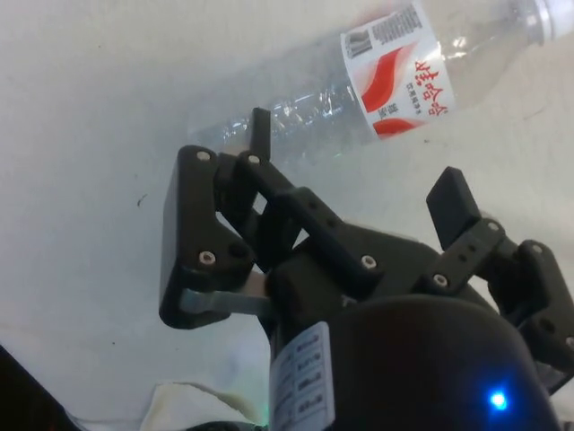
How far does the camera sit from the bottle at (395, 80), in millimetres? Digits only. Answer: 294
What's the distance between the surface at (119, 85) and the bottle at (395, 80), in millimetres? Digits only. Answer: 185
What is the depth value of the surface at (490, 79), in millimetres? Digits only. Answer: 308
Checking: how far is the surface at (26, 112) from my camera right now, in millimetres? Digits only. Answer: 379
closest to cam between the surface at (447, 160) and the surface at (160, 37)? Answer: surface at (160, 37)
